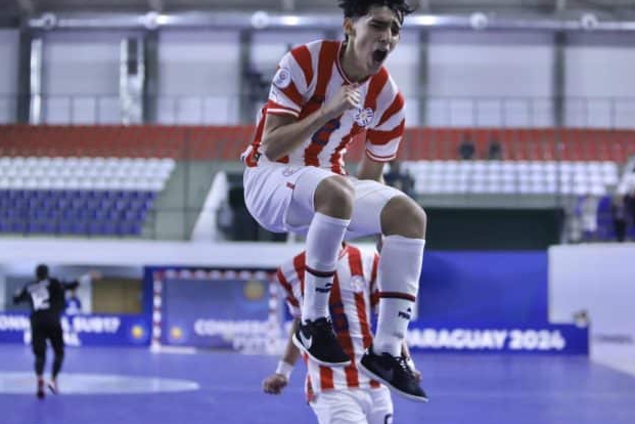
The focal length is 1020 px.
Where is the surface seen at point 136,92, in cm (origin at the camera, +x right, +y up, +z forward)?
(-628, 414, 3551)

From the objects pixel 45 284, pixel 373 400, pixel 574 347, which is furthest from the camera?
pixel 574 347

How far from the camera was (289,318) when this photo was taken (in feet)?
88.0

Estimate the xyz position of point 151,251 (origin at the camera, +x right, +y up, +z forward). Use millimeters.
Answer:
(-4207, -1000, 26002)

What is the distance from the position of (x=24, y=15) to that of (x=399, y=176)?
18341mm

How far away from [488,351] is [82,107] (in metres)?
18.0

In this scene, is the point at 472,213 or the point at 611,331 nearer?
the point at 611,331

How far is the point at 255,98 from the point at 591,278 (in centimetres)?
1403

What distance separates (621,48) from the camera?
115 ft

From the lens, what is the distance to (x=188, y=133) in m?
33.0

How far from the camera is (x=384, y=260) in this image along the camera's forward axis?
4.64 meters

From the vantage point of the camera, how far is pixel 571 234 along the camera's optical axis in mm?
27085

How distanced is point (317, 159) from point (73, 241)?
22339 millimetres

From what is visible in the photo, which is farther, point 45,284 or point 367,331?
point 45,284

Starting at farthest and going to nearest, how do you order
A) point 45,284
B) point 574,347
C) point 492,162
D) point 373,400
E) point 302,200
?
point 492,162, point 574,347, point 45,284, point 373,400, point 302,200

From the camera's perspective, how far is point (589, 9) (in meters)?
35.1

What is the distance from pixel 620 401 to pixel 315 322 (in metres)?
10.7

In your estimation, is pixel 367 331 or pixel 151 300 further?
pixel 151 300

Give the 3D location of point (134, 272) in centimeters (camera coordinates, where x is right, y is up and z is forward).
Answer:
(-542, -180, 3035)

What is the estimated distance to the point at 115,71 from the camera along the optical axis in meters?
36.2

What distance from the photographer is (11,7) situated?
36.7m

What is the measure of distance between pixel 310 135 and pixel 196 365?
1660 centimetres

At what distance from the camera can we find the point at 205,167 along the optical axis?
30.0m
